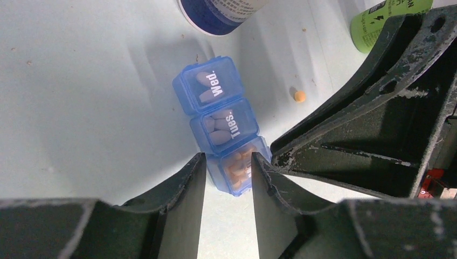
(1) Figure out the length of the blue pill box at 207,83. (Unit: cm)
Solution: The real-world length of the blue pill box at 207,83 comes to approximately 4.2 cm.
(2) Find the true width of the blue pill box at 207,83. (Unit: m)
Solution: A gripper closing on the blue pill box at 207,83 needs an opening of about 0.027 m.
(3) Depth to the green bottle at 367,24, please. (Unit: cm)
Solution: The green bottle at 367,24 has a depth from the camera of 26.4 cm.
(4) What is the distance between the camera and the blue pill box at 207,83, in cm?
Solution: The blue pill box at 207,83 appears at a camera distance of 14.0 cm.
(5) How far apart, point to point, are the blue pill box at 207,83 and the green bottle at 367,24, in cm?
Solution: The segment joining the blue pill box at 207,83 and the green bottle at 367,24 has a length of 23.2 cm.
